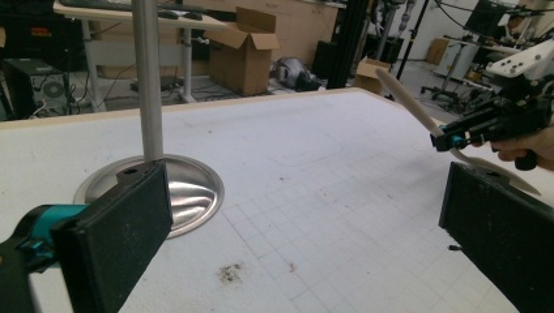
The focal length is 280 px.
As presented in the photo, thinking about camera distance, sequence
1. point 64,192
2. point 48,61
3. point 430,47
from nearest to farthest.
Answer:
point 64,192 < point 48,61 < point 430,47

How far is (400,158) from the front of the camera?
1.619 feet

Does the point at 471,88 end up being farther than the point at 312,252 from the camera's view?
Yes

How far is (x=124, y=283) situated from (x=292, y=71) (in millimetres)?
2799

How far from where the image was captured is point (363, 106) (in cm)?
71.8

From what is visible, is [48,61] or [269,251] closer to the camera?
[269,251]

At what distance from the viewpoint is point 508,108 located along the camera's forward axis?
37.2 centimetres

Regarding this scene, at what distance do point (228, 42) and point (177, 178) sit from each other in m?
2.186

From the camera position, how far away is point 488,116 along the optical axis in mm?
393

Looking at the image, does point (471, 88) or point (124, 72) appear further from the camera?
point (471, 88)

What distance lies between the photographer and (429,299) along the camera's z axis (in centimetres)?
25.1

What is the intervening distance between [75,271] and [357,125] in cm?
58.0

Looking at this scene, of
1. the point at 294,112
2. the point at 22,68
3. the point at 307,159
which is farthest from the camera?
the point at 22,68

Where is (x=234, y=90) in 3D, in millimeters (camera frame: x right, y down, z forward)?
(-377, -582, 2503)

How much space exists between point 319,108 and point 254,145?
0.253 m

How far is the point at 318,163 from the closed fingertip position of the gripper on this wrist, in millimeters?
317

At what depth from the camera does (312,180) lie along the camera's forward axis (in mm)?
385

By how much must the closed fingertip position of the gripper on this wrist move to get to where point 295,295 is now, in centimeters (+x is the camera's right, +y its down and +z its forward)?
(0.6, 10.7, 12.0)

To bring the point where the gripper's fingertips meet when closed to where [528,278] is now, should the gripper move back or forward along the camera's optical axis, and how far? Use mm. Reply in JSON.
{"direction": "back", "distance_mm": 50}

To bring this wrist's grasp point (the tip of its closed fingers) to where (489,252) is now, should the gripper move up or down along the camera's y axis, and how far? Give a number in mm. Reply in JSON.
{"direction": "down", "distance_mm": 18}

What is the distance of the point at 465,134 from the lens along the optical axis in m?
0.400

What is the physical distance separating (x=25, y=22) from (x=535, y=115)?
9.269 feet

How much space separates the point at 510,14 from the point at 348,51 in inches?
105.78

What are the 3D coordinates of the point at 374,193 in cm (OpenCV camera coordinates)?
(13.1, 5.0, 38.2)

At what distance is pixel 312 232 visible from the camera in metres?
0.300

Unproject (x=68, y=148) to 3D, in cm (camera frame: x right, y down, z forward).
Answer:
(-26.7, -1.1, 35.9)

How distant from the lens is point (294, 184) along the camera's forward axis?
0.370m
